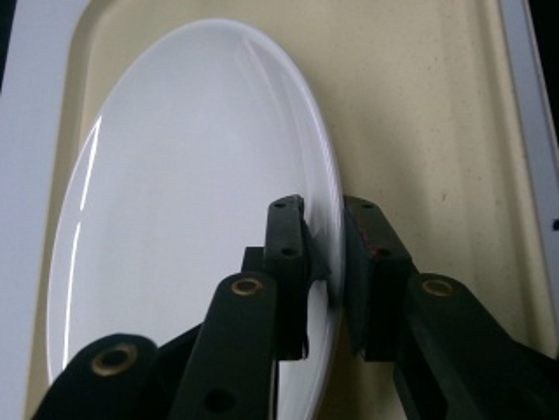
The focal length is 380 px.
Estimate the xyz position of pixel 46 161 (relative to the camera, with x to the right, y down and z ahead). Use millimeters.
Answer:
(-192, -40, 312)

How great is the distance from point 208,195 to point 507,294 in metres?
0.124

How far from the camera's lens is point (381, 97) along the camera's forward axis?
126 mm

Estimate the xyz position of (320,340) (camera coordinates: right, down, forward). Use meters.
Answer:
(0.010, 0.032, 0.093)

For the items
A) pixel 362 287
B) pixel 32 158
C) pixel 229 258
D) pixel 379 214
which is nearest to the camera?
pixel 362 287

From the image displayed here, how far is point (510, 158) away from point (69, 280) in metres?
0.235

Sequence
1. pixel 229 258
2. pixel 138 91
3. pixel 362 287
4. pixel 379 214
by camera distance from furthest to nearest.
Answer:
pixel 138 91 → pixel 229 258 → pixel 379 214 → pixel 362 287

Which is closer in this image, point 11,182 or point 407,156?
point 407,156

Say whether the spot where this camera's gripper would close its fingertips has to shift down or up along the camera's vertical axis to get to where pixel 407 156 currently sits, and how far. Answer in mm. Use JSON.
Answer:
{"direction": "up", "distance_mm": 24}

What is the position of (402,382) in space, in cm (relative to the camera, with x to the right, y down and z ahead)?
(2.4, 3.4, 7.4)

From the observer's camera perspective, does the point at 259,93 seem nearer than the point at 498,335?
No

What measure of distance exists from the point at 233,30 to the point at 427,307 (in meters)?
0.146

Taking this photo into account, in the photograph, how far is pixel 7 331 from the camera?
300 millimetres

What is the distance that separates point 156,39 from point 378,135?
166 mm

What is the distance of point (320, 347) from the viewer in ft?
0.303

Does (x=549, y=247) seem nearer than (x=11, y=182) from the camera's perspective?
Yes

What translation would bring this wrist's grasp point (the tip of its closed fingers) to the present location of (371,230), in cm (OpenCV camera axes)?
(1.0, -0.3, -2.8)

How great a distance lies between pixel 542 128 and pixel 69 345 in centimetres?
24.5

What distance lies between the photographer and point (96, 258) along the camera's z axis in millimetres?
220

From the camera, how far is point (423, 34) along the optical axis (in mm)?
121

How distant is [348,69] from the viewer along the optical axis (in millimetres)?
137

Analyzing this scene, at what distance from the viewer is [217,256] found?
0.163m

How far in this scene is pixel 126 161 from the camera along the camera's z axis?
0.218 m

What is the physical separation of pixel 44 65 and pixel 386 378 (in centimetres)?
40.6

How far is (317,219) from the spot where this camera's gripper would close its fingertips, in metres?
0.007

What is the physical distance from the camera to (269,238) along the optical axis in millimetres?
86

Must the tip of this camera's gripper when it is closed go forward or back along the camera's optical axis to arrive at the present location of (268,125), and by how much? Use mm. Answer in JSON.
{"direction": "forward", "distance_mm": 41}
